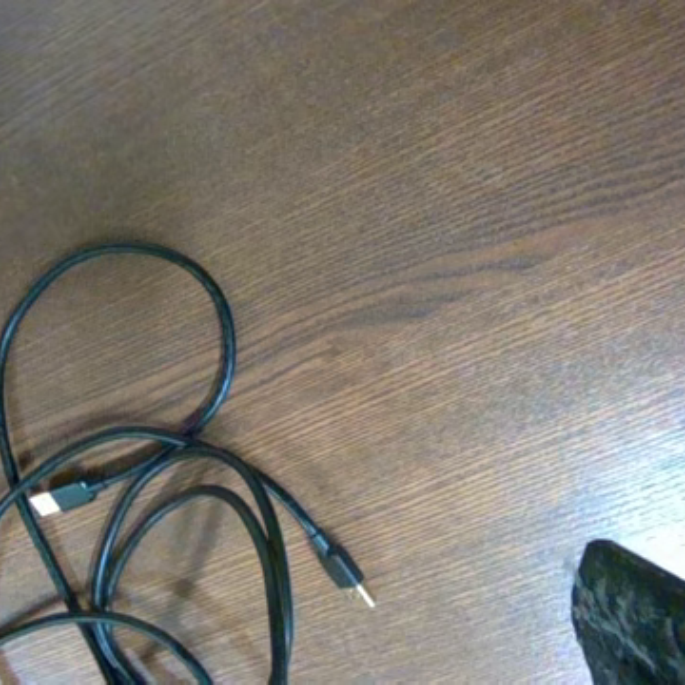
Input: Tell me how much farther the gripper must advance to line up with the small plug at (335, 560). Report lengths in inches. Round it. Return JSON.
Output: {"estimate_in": 6}
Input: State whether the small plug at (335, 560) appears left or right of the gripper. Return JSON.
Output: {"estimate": "right"}
